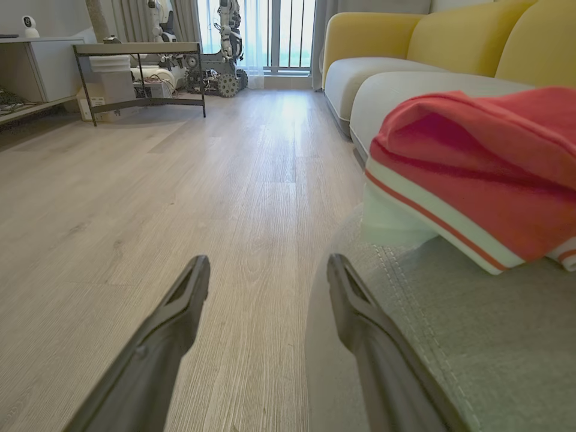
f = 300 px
Distance to the metal-legged table located at <138, 50> exceeds distance to the seat located at <482, 348> by how much? I need it in m. Just the number.
1.42
Distance to the surface at <221, 165> exceeds distance to the surface at <115, 285> by how much? I need it in m. Just the number.
0.63
Distance to the surface at <223, 98> exceeds distance to the surface at <246, 200> by how much? I need it in m. Just the number.
1.66
Distance to the surface at <165, 45> exceeds distance to the surface at <13, 155> by how much? I need it in m. Just the number.
0.29
Report the point-to-point distance between the metal-legged table located at <138, 50> and the seat located at <482, 348>. I need it in m. Just the number.
1.95
Between the surface at <223, 98> and the surface at <13, 155>, what's the distance? I need it in m. Just the number.
1.71
